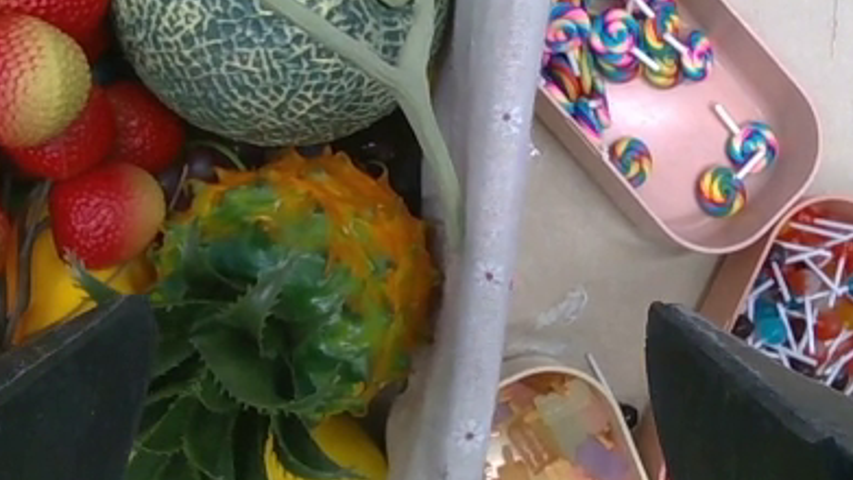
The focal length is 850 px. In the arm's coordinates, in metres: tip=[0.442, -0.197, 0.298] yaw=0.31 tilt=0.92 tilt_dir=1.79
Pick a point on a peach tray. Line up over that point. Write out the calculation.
Peach tray: at (679, 127)
Where the gripper would land: (367, 284)
Gap right in the image ≈ 0.168 m
Gap up in the image ≈ 0.073 m
Image right, in the arm's axes = (cos(yaw), sin(yaw)) = (cos(0.31), sin(0.31)) = (0.952, 0.305)
Image up, in the arm's axes = (-sin(yaw), cos(yaw)) = (-0.305, 0.952)
Move = gap right × image right + gap up × image up = 0.168 × (0.952, 0.305) + 0.073 × (-0.305, 0.952) = (0.138, 0.121) m
Goal = tip + move = (0.442, -0.197) + (0.138, 0.121) = (0.580, -0.076) m
Distance to move = √(0.138² + 0.121²) = 0.184 m
Lined up before the move (within 0.02 m)? 0.184 ≥ 0.02, so no
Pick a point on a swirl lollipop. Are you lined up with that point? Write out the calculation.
Swirl lollipop: at (631, 156)
Where the gripper would land: (367, 284)
Gap right in the image ≈ 0.140 m
Gap up in the image ≈ 0.057 m
Image right, in the arm's axes = (cos(yaw), sin(yaw)) = (cos(0.31), sin(0.31)) = (0.952, 0.305)
Image up, in the arm's axes = (-sin(yaw), cos(yaw)) = (-0.305, 0.952)
Move = gap right × image right + gap up × image up = 0.140 × (0.952, 0.305) + 0.057 × (-0.305, 0.952) = (0.116, 0.097) m
Goal = tip + move = (0.442, -0.197) + (0.116, 0.097) = (0.558, -0.100) m
Distance to move = √(0.116² + 0.097²) = 0.151 m
Lined up (within 0.02 m)? 0.151 ≥ 0.02, so no
